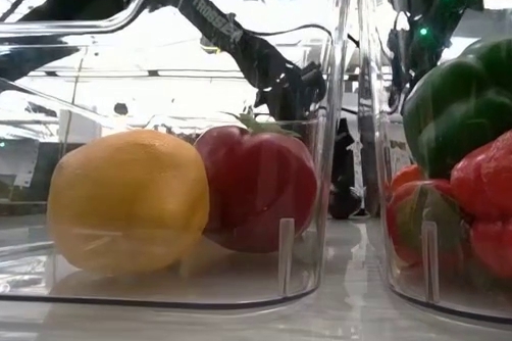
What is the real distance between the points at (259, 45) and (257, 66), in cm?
3.6
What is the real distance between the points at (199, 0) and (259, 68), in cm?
13.4
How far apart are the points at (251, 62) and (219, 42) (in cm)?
6.4
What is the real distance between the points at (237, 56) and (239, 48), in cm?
1.5
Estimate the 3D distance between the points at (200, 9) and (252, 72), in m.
0.119
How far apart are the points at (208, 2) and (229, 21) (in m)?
0.041
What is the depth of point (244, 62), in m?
0.534
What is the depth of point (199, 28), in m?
0.528
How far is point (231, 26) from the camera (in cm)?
52.4
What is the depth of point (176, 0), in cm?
49.5
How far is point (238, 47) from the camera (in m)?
0.526
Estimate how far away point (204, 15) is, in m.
0.507
